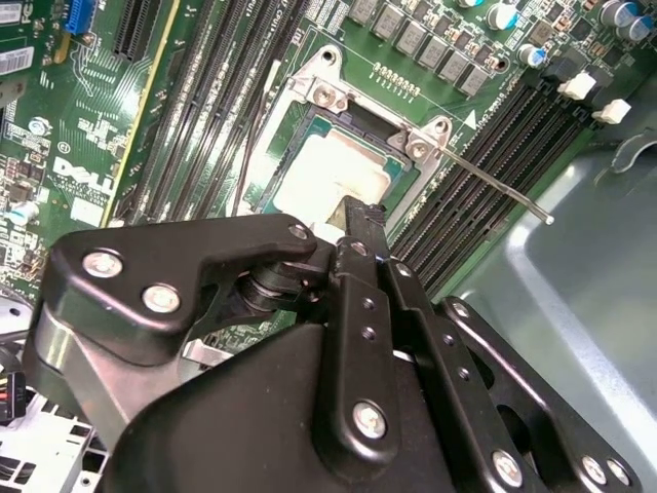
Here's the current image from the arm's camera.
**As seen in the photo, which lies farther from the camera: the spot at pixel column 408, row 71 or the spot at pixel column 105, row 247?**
The spot at pixel column 408, row 71.

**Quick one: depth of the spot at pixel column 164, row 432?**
About 5.3cm.

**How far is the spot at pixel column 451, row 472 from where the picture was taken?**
About 7.0cm.

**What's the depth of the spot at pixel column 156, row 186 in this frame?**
About 18.2cm.

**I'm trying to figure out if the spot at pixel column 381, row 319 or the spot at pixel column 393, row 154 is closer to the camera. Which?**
The spot at pixel column 381, row 319.

